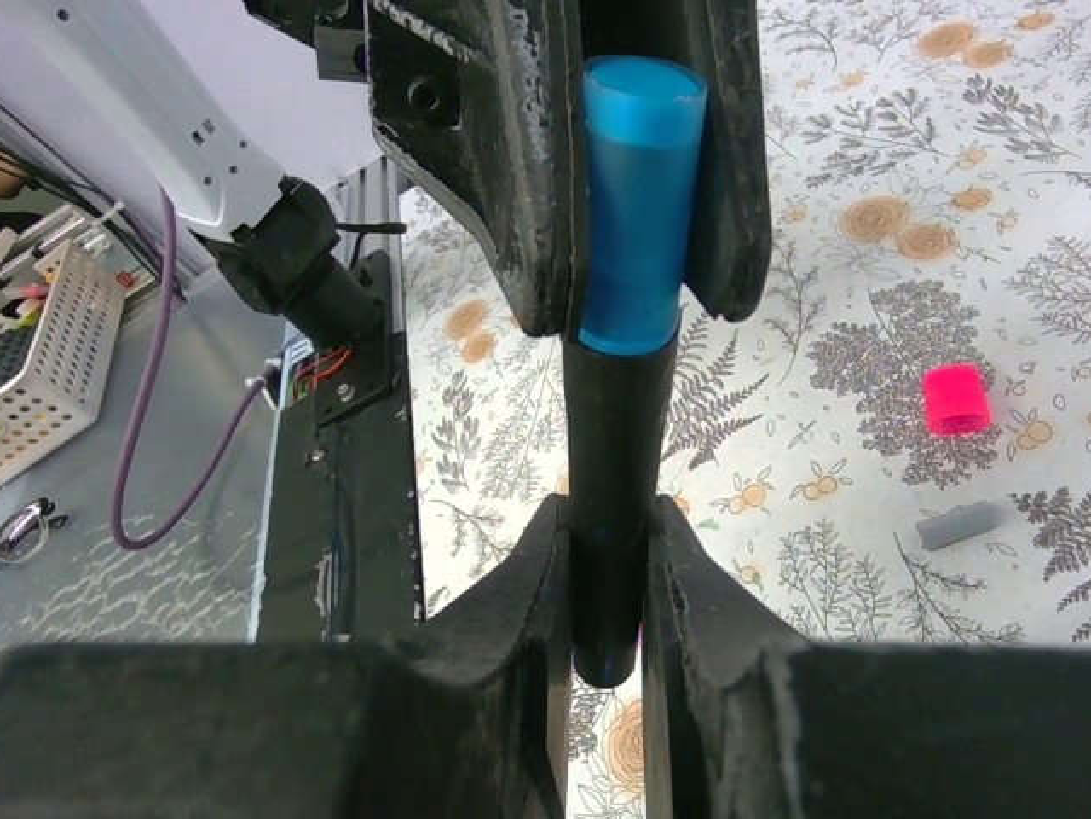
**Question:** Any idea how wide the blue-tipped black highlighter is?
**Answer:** I'd estimate 15 mm.

